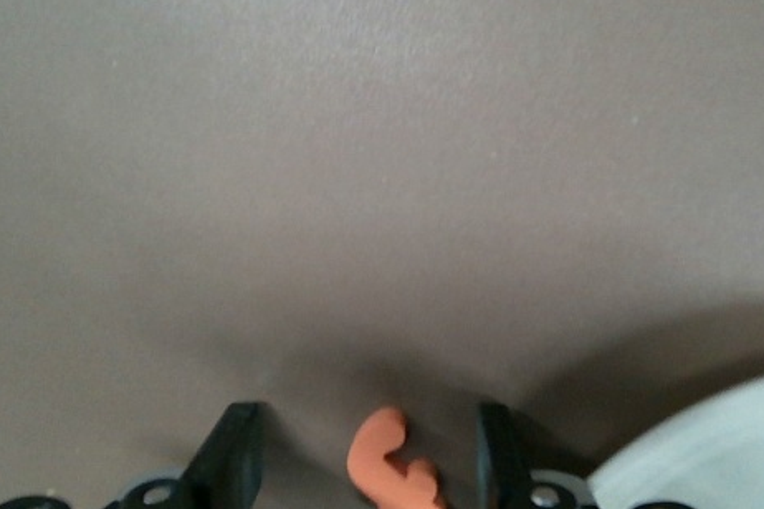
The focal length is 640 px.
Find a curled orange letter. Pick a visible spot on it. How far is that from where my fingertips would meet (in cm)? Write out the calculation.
Where the fingertips would meet: at (370, 440), depth ≈ 16.4 cm
Curled orange letter: at (402, 489), depth ≈ 14.6 cm
Ahead = object depth - fingertip depth = 14.6 - 16.4 = -1.8 cm
Right of the fingertips ≈ 0.9 cm
Down from the fingertips ≈ 0.5 cm
Distance = sqrt(ahead^2 + right^2 + down^2) = sqrt((-1.8)^2 + 0.9^2 + 0.5^2) = 2.1 cm
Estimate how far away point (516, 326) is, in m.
0.15
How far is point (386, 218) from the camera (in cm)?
15.1
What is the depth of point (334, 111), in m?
0.15
